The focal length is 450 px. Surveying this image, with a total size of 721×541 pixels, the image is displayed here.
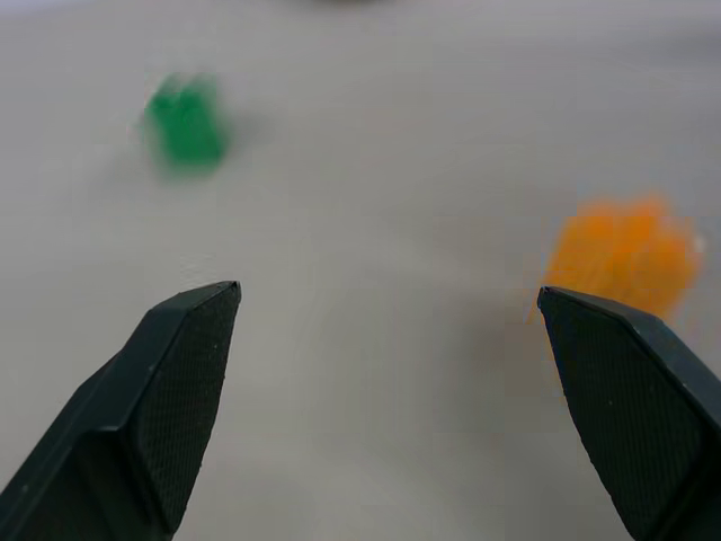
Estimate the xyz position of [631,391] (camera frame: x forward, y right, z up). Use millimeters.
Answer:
(70, 43, -19)

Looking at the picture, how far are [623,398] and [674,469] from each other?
0.49 inches

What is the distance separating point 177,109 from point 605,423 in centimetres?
27.1

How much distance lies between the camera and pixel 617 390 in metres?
0.073

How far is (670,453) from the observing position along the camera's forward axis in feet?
0.202

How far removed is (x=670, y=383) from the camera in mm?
62

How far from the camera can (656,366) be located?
65mm

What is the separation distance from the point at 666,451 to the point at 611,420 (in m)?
0.012

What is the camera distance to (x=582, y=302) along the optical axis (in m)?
0.086

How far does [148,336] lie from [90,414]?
0.014 meters

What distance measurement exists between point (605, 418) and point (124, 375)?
0.077m

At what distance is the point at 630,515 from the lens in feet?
0.225

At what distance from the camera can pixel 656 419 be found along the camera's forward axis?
64 millimetres

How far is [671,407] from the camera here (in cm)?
6.2

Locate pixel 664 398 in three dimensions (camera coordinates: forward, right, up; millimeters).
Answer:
(63, 44, -18)

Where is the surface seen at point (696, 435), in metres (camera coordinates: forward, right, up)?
(0.058, 0.044, -0.022)

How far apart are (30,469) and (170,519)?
22 millimetres

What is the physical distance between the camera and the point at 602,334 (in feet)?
0.254
